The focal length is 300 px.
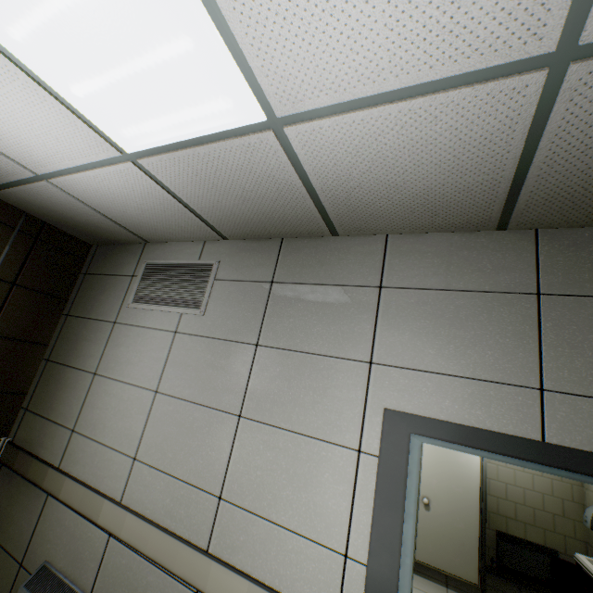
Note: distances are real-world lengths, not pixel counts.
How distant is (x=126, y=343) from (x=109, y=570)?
160cm

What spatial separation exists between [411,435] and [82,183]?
274cm

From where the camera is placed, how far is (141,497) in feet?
6.84

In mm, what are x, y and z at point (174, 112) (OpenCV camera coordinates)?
(-566, -855, 1378)

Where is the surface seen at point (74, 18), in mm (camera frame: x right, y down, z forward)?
(-796, -999, 1063)

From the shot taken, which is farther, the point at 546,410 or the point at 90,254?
the point at 90,254

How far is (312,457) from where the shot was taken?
68.0 inches

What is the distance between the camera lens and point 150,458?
216 centimetres

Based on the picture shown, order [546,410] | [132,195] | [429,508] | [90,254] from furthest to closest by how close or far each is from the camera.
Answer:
1. [429,508]
2. [90,254]
3. [132,195]
4. [546,410]

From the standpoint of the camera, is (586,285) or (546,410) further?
(586,285)

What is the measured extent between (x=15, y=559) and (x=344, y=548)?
8.91 ft

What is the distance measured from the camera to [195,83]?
1216mm

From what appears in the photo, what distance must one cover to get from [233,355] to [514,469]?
5706 mm

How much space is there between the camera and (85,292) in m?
3.22

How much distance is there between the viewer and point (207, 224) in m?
2.41

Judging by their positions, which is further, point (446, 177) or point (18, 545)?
point (18, 545)

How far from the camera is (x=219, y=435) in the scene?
2012mm

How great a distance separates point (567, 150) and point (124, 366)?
10.4ft

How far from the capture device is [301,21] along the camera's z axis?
3.07ft

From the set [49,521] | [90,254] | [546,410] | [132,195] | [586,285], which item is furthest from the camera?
[90,254]

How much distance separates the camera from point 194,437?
2.08 meters

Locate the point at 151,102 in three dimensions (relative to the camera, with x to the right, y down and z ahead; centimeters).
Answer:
(-66, -88, 135)

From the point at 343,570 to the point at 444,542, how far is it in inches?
156
